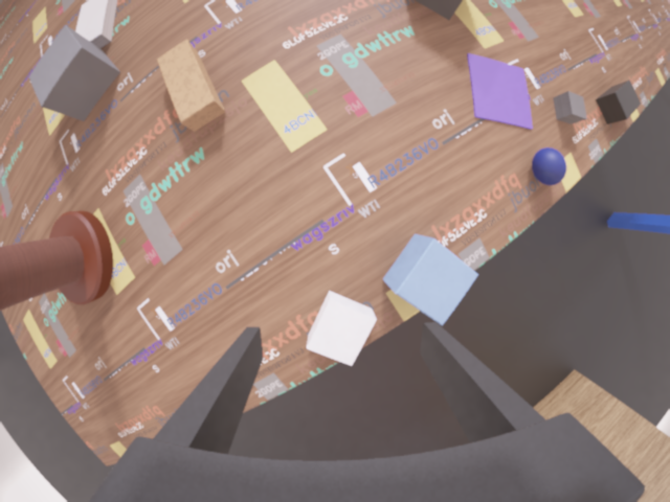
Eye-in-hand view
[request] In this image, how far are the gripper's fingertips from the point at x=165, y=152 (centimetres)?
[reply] Around 20.2 centimeters, I'd say.
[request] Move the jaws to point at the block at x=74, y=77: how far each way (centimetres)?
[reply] Adjust 22.8 centimeters left and 19.2 centimeters up.
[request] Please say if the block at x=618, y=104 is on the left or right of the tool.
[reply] That's right.
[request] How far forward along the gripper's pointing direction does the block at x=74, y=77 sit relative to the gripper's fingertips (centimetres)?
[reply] 4.0 centimeters.
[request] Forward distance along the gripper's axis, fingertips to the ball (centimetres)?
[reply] About 5.8 centimeters.
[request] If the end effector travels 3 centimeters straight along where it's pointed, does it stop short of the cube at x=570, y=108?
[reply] yes
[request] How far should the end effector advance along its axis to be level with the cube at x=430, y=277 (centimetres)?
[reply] Roughly 4.1 centimeters ahead of the tips.
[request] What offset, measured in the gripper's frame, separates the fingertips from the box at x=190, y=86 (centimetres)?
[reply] 11.0 centimeters left, 16.1 centimeters up and 6.0 centimeters forward to get there.
